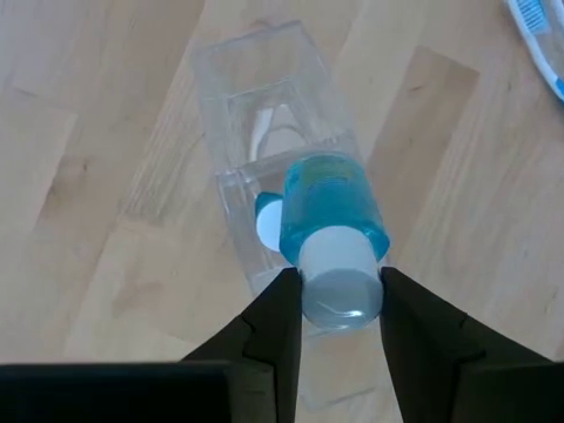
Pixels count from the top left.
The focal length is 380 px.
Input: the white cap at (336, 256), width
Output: I'd estimate 18 mm.
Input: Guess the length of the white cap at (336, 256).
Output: Somewhere around 27 mm.
